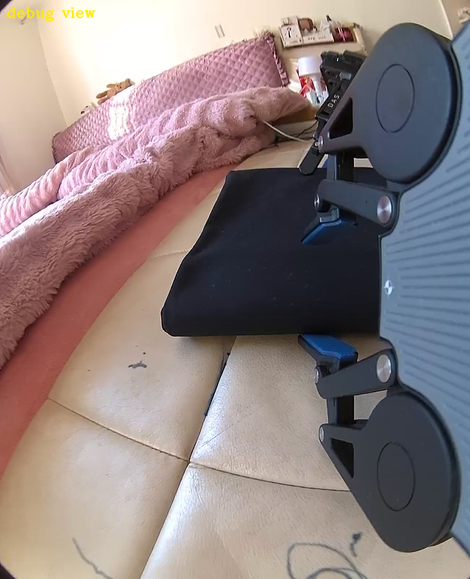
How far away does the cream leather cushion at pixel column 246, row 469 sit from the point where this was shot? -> 112 millimeters
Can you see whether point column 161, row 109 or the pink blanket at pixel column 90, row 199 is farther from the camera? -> point column 161, row 109
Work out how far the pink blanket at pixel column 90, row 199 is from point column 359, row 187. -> 405 millimeters
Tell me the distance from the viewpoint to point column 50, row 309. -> 257 millimeters
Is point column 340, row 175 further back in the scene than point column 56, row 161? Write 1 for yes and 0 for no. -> 0
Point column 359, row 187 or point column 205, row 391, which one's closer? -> point column 359, row 187
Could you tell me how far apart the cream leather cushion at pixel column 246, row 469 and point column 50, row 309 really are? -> 279 millimeters
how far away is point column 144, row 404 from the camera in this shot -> 158 millimeters
